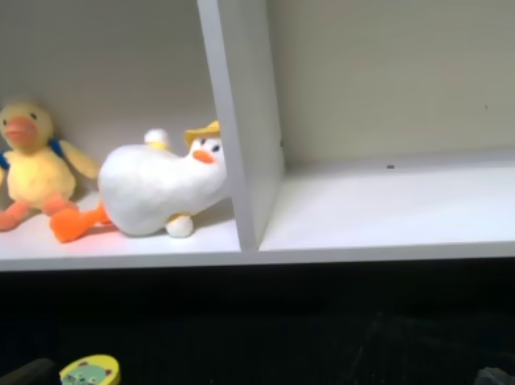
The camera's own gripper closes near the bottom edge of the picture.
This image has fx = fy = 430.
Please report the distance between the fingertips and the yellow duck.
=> 40.2cm
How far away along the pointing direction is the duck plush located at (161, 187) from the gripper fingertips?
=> 25.2cm
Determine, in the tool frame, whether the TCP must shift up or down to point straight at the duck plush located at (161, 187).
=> down
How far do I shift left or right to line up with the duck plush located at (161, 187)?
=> left: 9.0cm
